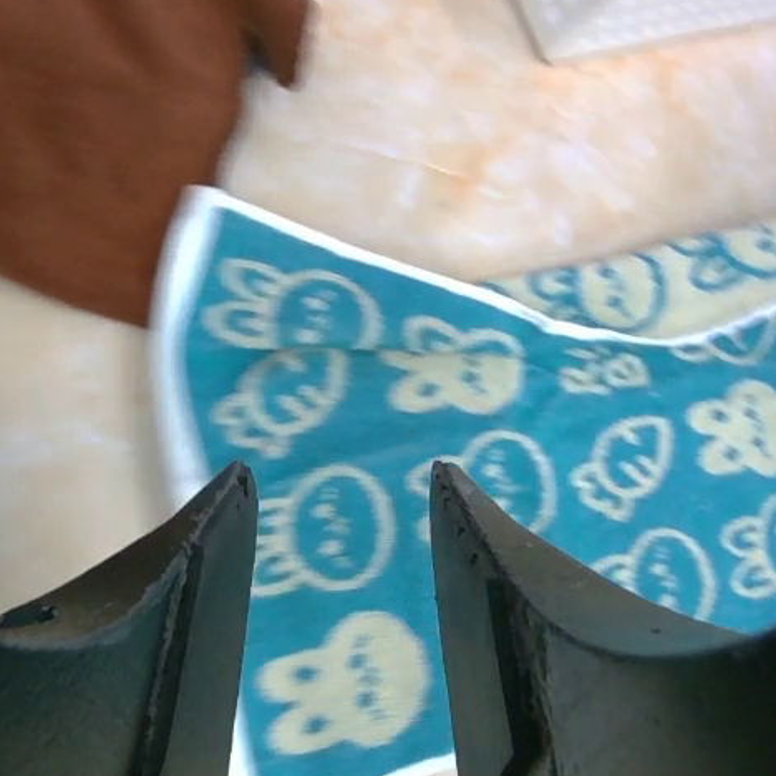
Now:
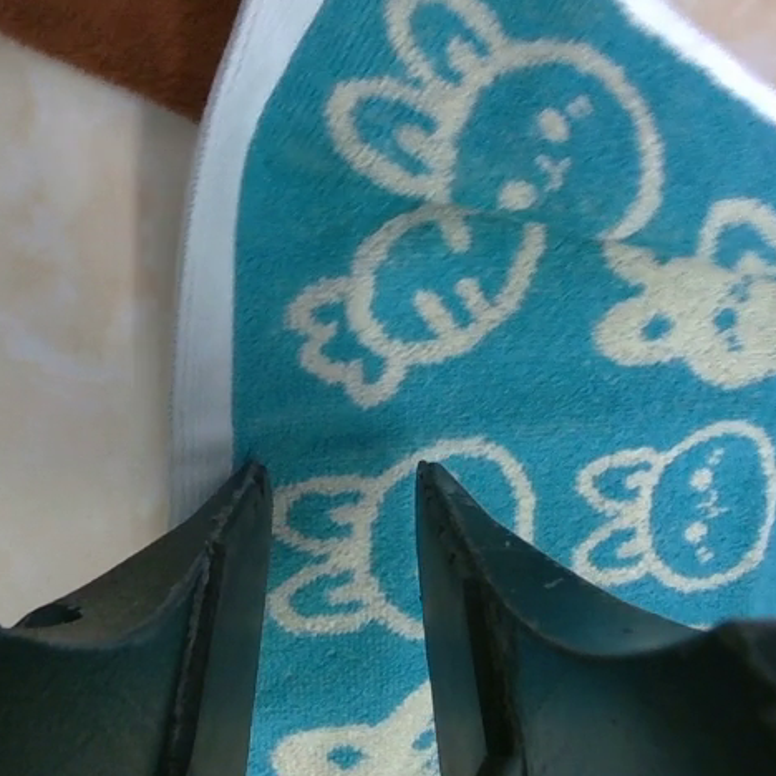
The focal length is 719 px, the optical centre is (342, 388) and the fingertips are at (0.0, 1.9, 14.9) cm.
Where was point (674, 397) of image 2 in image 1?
[453, 424]
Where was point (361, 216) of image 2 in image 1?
[240, 362]
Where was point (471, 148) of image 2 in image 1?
[281, 321]
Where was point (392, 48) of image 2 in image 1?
[229, 289]
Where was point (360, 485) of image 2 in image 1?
[279, 503]
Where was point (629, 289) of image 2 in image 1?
[404, 373]
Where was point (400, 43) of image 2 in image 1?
[233, 286]
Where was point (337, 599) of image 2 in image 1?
[275, 571]
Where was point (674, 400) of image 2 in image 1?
[454, 426]
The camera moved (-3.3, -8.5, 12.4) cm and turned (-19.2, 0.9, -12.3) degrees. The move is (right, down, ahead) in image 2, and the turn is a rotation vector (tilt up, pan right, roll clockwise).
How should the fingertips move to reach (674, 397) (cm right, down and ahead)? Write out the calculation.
Same point in image 1: (453, 424)
Lens distortion: small
Corrected for the turn = (453, 424) rotated by (19.2, -0.9, 12.3) degrees = (461, 202)
Disparity in x = 461 - 674 = -213 px
Pixels from centre = 461 - 342 = 119 px
Depth = (focal length * move right - pixels from centre * move ahead) / disparity = (719 * (-3.3) - 119 * 12.4) / (-213) = (-2372.7 - 1475.6) / (-213) = -3848.3 / (-213) = 18.1 cm
Right of the camera = (x - centre x) * depth / focal length = (674 - 342) * 18.1 / 719 = 8.4 cm
Down from the camera = (y - centre y) * depth / focal length = (397 - 388) * 18.1 / 719 = 0.2 cm
Offset = (right, down, depth) - fingertips = (8.4, 0.2, 18.1) - (0.0, 1.9, 14.9) = (8.4, -1.7, 3.2) cm
Between the fingers? no
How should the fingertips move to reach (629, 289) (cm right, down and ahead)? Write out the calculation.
Same point in image 1: (404, 373)
Lens distortion: small
Corrected for the turn = (404, 373) rotated by (19.2, -0.9, 12.3) degrees = (425, 137)
Disparity in x = 425 - 629 = -204 px
Pixels from centre = 425 - 342 = 83 px
Depth = (focal length * move right - pixels from centre * move ahead) / disparity = (719 * (-3.3) - 83 * 12.4) / (-204) = (-2372.7 - 1029.2) / (-204) = -3401.9 / (-204) = 16.7 cm
Right of the camera = (x - centre x) * depth / focal length = (629 - 342) * 16.7 / 719 = 6.7 cm
Down from the camera = (y - centre y) * depth / focal length = (289 - 388) * 16.7 / 719 = -2.3 cm
Offset = (right, down, depth) - fingertips = (6.7, -2.3, 16.7) - (0.0, 1.9, 14.9) = (6.7, -4.2, 1.8) cm
Between the fingers? no
